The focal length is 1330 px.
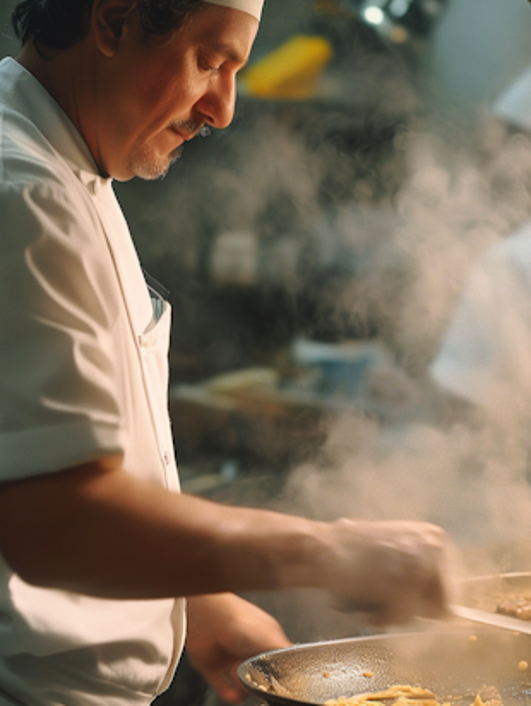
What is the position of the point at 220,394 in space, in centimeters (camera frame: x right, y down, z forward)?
(-20, 19, 592)

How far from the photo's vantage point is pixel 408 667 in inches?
88.1

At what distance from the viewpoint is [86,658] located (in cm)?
188

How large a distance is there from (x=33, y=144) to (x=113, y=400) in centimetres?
44

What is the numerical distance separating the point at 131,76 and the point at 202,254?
4696 millimetres

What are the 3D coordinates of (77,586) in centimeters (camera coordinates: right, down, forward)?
(-23, 29, 164)

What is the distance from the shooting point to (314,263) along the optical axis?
674cm

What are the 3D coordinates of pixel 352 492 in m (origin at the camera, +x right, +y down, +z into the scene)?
(0.25, 0.40, 3.83)

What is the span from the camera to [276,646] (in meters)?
2.31

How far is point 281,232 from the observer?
6.79 metres

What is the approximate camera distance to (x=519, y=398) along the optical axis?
4342 mm

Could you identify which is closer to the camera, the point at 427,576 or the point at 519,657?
the point at 427,576

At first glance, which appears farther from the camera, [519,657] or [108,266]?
[519,657]

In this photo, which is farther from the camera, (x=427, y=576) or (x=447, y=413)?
(x=447, y=413)

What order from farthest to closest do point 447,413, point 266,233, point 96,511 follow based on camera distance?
point 266,233 > point 447,413 > point 96,511

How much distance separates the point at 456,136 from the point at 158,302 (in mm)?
5772

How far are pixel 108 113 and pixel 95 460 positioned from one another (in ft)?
2.08

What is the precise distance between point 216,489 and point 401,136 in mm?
3389

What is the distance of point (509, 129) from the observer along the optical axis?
4.96m

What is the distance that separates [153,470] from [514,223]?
313 cm

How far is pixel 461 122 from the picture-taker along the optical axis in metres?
7.78

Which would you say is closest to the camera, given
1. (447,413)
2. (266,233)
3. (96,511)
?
(96,511)

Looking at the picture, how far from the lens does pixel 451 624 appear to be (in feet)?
7.41
